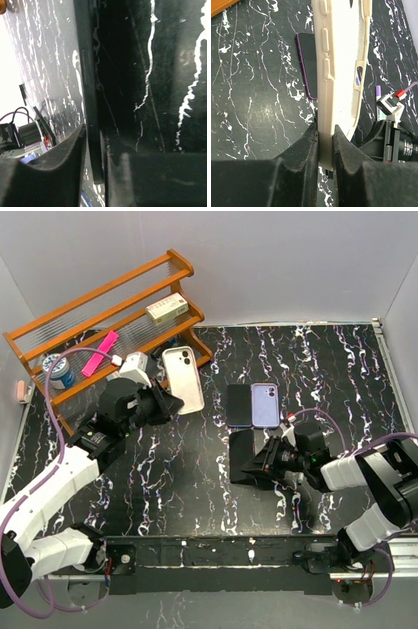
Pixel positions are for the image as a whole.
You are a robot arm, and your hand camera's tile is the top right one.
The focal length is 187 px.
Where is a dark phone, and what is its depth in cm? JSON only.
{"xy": [306, 64], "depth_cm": 39.3}
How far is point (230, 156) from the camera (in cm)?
28.5
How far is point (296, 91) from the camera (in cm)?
37.3
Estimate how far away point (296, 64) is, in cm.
38.6
